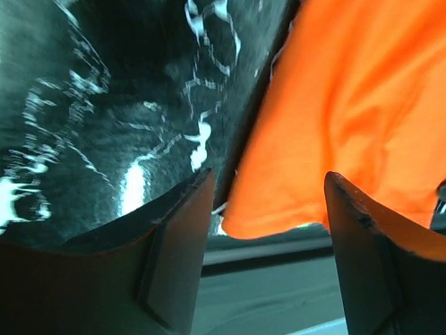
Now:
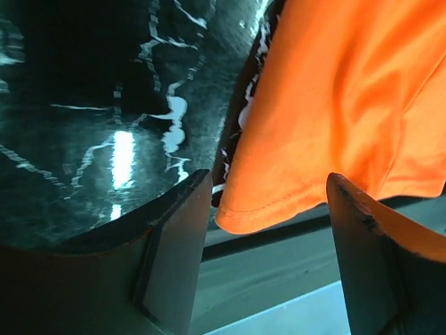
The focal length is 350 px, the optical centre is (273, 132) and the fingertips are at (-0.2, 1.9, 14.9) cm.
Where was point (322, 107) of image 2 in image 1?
[314, 131]
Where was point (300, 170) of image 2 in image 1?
[295, 187]
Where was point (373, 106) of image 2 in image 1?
[357, 134]
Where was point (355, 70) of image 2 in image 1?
[341, 102]
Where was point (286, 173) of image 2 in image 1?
[282, 187]
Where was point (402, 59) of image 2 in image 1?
[380, 96]
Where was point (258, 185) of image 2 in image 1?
[258, 193]
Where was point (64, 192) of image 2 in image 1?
[112, 192]
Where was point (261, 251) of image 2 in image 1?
[262, 274]
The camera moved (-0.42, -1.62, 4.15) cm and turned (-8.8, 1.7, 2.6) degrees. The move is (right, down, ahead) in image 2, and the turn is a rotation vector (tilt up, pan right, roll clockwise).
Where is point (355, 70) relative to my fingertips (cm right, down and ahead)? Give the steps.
In image 1: (341, 102)
Lens distortion: small
Without the rotation = (341, 102) rotated by (8.8, -1.7, -2.6) degrees = (329, 44)
Disparity in x = 329 - 355 = -26 px
Pixels from centre = 329 - 273 = 56 px
Depth = (focal length * move right - pixels from centre * move ahead) / disparity = (350 * (-0.42) - 56 * 4.15) / (-26) = (-147 - 232.4) / (-26) = -379.4 / (-26) = 14.6 cm
Right of the camera = (x - centre x) * depth / focal length = (355 - 273) * 14.6 / 350 = 3.4 cm
Down from the camera = (y - centre y) * depth / focal length = (70 - 132) * 14.6 / 350 = -2.6 cm
Offset = (right, down, depth) - fingertips = (3.4, -2.6, 14.6) - (-0.2, 1.9, 14.9) = (3.6, -4.5, -0.3) cm
Would closing now pinch that exact spot? no
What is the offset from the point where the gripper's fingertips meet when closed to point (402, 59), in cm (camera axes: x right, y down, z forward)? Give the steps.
In image 1: (380, 96)
Lens distortion: small
Without the rotation = (380, 96) rotated by (8.8, -1.7, -2.6) degrees = (369, 36)
Disparity in x = 369 - 402 = -33 px
Pixels from centre = 369 - 273 = 96 px
Depth = (focal length * move right - pixels from centre * move ahead) / disparity = (350 * (-0.42) - 96 * 4.15) / (-33) = (-147 - 398.4) / (-33) = -545.4 / (-33) = 16.5 cm
Right of the camera = (x - centre x) * depth / focal length = (402 - 273) * 16.5 / 350 = 6.1 cm
Down from the camera = (y - centre y) * depth / focal length = (59 - 132) * 16.5 / 350 = -3.4 cm
Offset = (right, down, depth) - fingertips = (6.1, -3.4, 16.5) - (-0.2, 1.9, 14.9) = (6.3, -5.3, 1.6) cm
Would closing now pinch that exact spot? no
